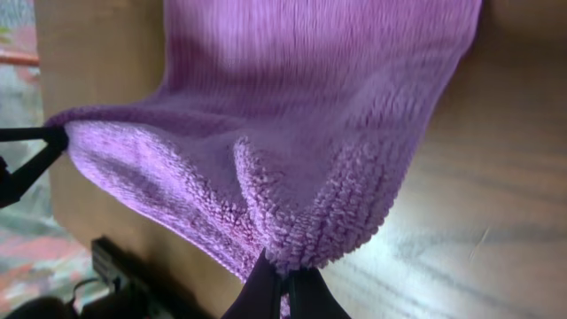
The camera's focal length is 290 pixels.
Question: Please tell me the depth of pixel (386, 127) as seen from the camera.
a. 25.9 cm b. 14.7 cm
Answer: b.

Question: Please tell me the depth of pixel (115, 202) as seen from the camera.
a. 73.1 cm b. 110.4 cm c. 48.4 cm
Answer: c.

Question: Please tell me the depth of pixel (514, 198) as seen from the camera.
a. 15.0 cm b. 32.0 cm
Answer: a.

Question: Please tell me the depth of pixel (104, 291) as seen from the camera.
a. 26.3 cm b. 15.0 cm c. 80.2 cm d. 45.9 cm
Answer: d.

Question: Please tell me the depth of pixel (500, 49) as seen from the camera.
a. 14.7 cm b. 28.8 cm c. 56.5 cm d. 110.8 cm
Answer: a.

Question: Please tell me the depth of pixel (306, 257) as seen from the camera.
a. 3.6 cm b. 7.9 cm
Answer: b.

